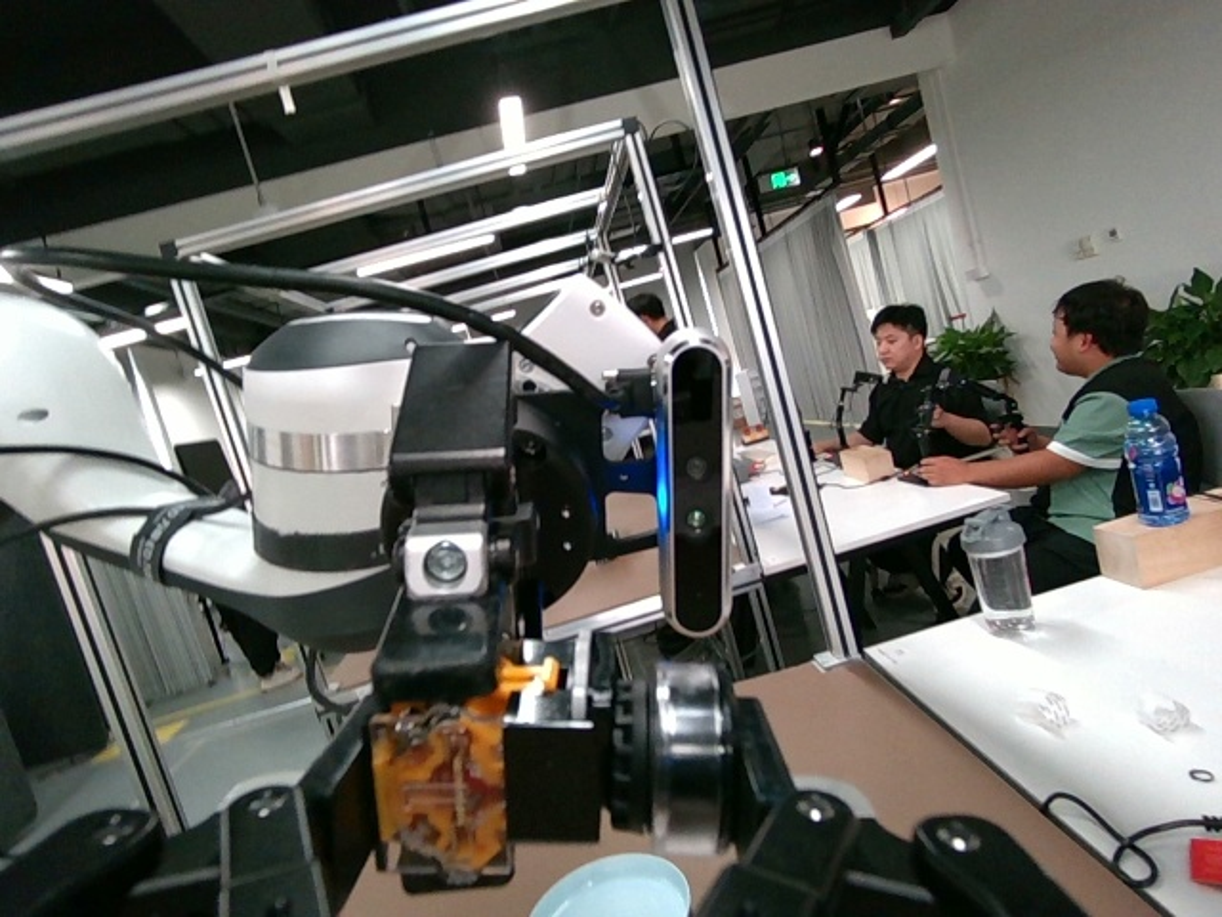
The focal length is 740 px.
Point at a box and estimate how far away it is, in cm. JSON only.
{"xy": [863, 463], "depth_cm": 267.0}
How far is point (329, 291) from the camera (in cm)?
20.6
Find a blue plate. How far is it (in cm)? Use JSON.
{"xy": [625, 883], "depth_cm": 84.1}
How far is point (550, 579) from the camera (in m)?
0.24
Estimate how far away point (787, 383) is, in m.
1.25
